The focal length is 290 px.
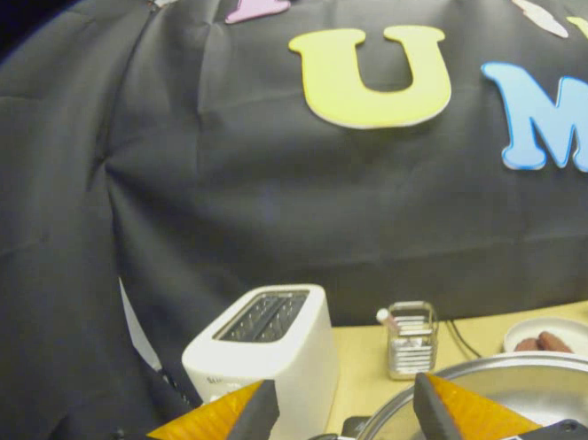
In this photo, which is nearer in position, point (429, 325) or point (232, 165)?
point (429, 325)

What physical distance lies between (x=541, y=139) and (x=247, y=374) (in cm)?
74.0

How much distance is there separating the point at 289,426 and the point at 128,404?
55.4cm

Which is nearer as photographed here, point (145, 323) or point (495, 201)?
point (495, 201)

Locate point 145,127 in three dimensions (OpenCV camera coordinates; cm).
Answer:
(-39.5, -28.8, 63.5)

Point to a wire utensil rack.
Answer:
(411,339)

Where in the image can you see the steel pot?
(568, 392)

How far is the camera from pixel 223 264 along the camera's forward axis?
61.1 centimetres

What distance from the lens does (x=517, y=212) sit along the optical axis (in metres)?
0.459

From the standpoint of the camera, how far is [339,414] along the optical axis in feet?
0.951

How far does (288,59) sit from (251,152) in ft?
0.873

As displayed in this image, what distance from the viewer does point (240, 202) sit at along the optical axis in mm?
586

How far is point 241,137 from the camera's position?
579mm

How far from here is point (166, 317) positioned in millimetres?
648

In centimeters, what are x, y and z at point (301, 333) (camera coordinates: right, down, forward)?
(0.5, 12.6, 25.7)

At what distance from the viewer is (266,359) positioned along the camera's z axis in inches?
8.46

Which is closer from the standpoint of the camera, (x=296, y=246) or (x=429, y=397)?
(x=429, y=397)

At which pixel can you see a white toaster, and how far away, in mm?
(267, 353), 225 mm

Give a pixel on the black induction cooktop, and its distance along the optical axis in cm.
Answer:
[349, 428], 21.8 cm

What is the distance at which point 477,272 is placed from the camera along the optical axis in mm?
484

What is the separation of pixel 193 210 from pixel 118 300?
1.048 feet
